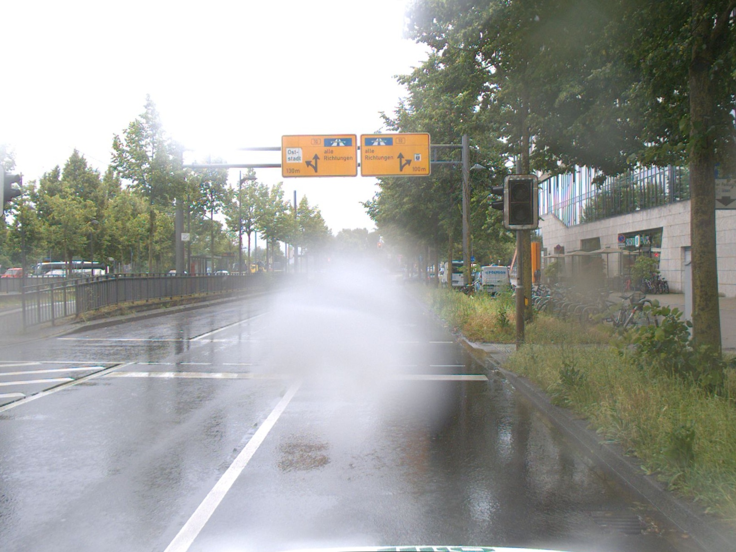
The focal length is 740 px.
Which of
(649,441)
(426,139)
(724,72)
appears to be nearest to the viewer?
(649,441)

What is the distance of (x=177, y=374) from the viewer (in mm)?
10890

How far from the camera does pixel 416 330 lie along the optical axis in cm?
6236

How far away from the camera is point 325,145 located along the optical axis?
105ft

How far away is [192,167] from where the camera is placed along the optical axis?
1268 inches

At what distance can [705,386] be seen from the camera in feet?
22.2

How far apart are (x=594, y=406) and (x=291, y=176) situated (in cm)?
2590

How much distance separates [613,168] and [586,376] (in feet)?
32.4

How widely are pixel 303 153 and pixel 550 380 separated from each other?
24.3m

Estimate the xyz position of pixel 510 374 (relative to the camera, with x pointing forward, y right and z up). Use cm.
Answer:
(1099, 212, -140)

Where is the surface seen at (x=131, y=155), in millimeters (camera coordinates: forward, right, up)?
(27080, -8520, 4142)

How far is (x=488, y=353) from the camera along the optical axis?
53.9ft

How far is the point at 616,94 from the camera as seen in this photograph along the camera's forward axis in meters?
8.92

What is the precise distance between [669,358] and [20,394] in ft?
24.7

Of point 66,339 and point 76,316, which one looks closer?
point 66,339

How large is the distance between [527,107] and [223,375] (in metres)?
9.98

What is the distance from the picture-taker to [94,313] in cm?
2045

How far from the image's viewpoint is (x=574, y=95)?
650 inches

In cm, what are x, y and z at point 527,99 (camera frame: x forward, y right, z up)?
(1711, 371, 390)

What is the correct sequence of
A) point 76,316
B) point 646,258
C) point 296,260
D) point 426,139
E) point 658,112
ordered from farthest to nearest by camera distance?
1. point 296,260
2. point 646,258
3. point 426,139
4. point 76,316
5. point 658,112

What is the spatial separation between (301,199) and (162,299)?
50781mm

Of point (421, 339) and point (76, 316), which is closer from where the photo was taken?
point (76, 316)

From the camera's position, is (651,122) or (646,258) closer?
(651,122)
